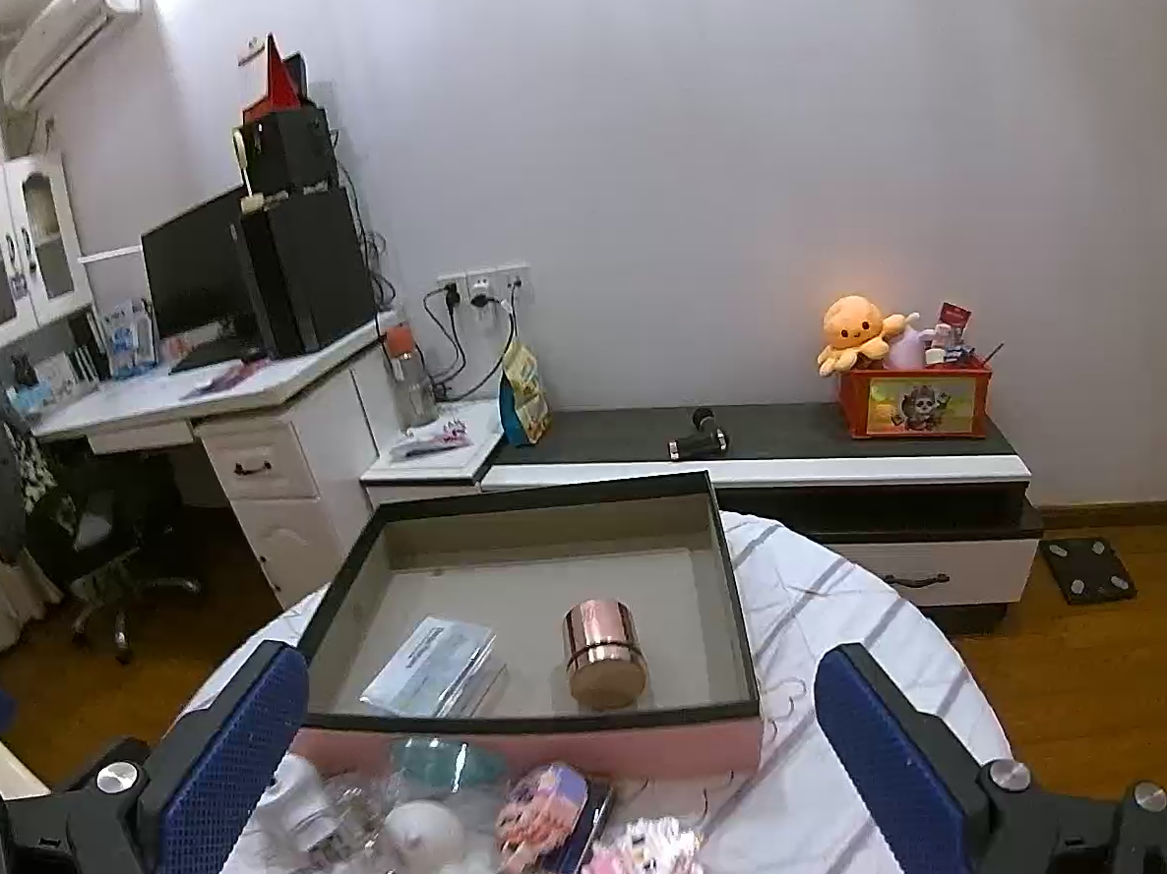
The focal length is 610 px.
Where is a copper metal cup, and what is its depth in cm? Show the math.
Position in the image: (604, 662)
Edge pixels: (566, 662), (639, 646)
Size in the image = sqrt((639 - 566)^2 + (662 - 646)^2) = 75 px
Physical size: about 4.3 cm
Distance from the camera = focal length * physical size / size in the image = 610 * 4.3 / 75 = 35.0 cm
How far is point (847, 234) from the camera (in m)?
1.18
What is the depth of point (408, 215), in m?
1.42
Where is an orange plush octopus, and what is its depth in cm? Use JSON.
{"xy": [855, 324], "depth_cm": 112.2}
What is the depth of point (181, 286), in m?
1.51
